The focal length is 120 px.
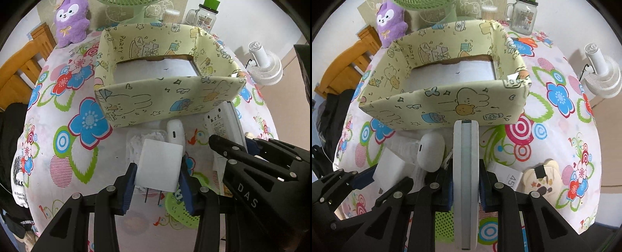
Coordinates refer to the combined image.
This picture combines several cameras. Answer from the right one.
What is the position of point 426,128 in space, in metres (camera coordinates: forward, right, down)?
(0.173, -0.060, -0.007)

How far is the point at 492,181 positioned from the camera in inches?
3.34

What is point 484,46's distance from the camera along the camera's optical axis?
0.178 meters

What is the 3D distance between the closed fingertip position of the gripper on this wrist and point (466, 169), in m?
0.042

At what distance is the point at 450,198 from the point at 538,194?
62mm

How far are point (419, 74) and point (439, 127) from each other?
0.135 meters

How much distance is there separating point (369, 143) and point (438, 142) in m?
0.176

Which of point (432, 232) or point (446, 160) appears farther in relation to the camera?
point (446, 160)

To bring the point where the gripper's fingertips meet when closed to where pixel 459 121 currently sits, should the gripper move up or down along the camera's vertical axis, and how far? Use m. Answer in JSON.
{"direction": "up", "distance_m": 0.046}

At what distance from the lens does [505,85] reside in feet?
0.290

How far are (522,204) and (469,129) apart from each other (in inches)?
2.75

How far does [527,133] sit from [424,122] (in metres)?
0.155

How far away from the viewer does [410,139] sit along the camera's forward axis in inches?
7.40

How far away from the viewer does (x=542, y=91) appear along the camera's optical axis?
0.630 ft

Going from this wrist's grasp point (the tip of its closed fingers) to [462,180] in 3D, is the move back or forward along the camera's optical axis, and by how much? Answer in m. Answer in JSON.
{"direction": "back", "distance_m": 0.043}

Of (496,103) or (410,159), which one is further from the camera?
(410,159)

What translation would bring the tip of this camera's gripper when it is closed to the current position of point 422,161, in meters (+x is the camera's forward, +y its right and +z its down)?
(0.008, -0.056, -0.001)

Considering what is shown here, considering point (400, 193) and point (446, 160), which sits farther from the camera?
point (446, 160)

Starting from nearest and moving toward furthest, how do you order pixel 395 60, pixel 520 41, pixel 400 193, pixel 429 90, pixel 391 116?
pixel 400 193 < pixel 429 90 < pixel 391 116 < pixel 395 60 < pixel 520 41

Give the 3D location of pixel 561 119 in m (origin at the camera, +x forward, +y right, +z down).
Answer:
(0.172, 0.180, -0.025)

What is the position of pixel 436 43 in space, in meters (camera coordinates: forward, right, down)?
(0.166, -0.054, -0.161)

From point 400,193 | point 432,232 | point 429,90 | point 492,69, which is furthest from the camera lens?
point 492,69

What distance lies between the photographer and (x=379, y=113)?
0.115 meters

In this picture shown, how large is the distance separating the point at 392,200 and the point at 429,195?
1.05 inches

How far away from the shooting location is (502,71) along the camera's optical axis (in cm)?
14.5

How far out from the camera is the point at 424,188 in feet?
0.240

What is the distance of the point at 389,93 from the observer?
15.5 centimetres
